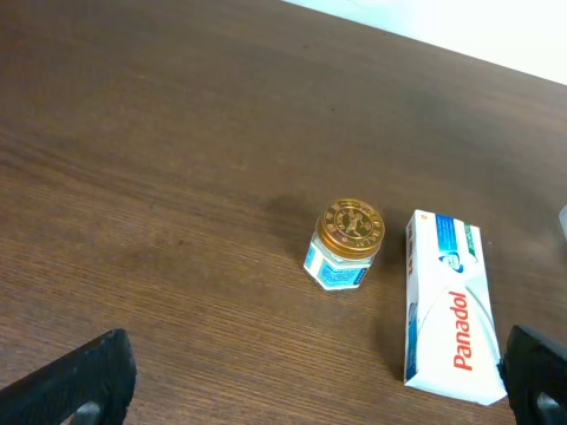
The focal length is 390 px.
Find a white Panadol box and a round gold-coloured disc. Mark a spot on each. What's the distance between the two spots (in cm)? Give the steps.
White Panadol box: at (451, 338), depth ≈ 21.7 cm
Round gold-coloured disc: at (351, 223), depth ≈ 22.5 cm
Difference in the image plane ≈ 8.6 cm
Depth difference = 22.5 - 21.7 = 0.8 cm
Distance = √(difference in the image plane² + depth difference²) = √(8.6² + 0.8²) = 8.6 cm
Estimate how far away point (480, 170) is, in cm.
37.8
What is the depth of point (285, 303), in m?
0.24
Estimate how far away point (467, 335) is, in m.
0.22
